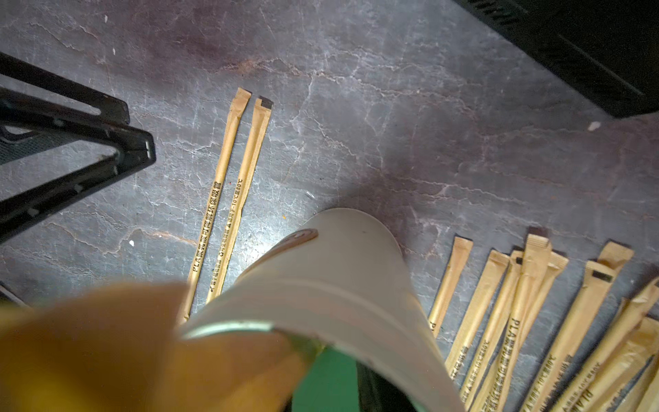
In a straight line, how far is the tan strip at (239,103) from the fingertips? 19.1 cm.
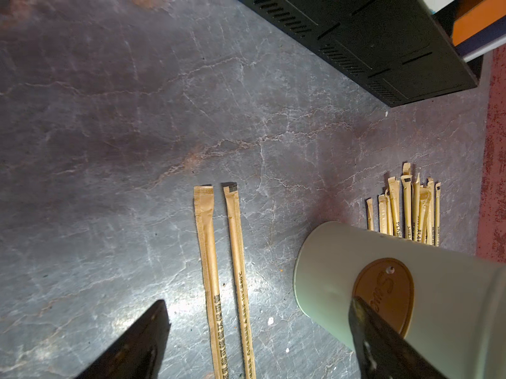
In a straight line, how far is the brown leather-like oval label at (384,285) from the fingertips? 10.7 cm.
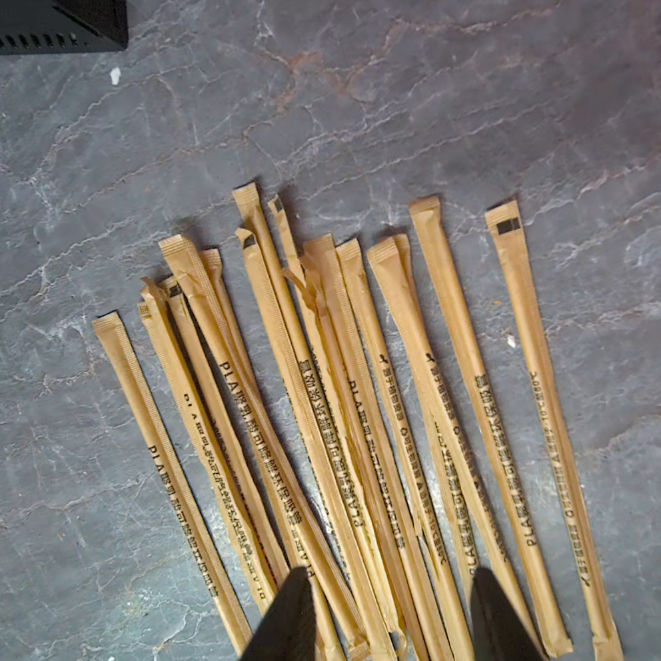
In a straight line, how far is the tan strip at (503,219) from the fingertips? 16.7 cm.
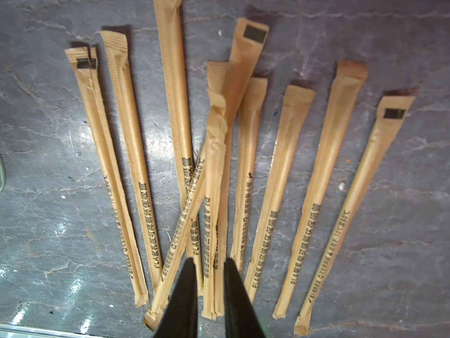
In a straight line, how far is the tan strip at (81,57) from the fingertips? 12.0 cm.
